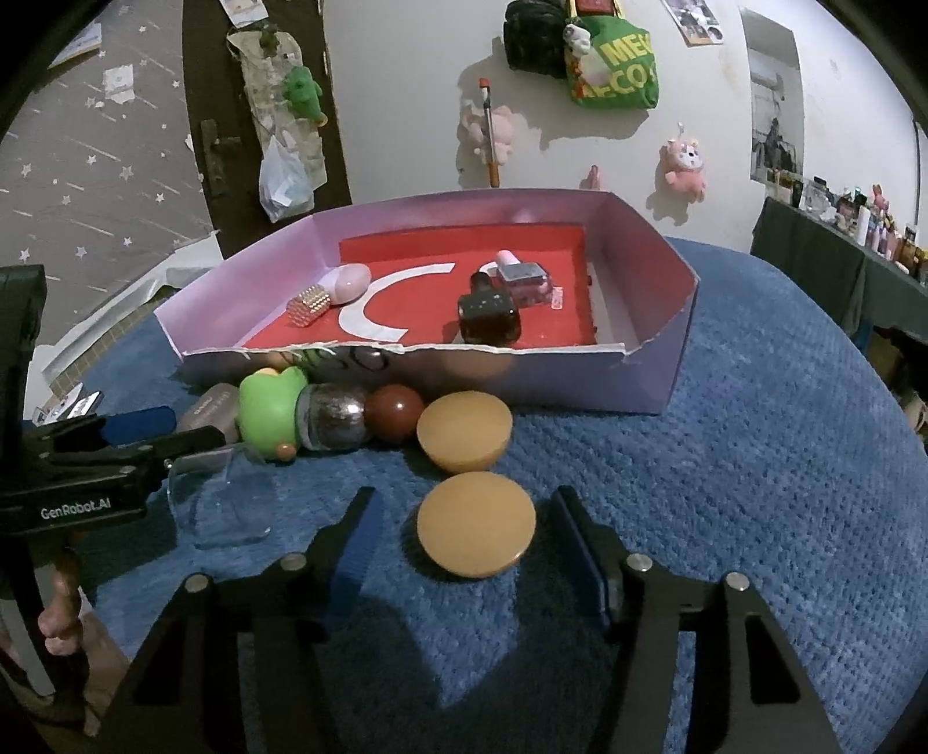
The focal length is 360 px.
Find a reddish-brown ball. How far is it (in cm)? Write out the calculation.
Location: (398, 414)
Endpoints: (381, 440), (402, 384)
Apparent size = √((402 - 381)² + (440 - 384)²) = 60 px
Physical size ≈ 2.6 cm
Depth = focal length · physical size / apparent size = 360 · 2.6 / 60 = 15.6 cm
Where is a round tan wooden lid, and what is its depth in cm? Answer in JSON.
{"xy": [477, 524], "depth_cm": 10.6}
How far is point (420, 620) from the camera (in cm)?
9.8
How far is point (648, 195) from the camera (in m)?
1.097
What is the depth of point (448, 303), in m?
0.258
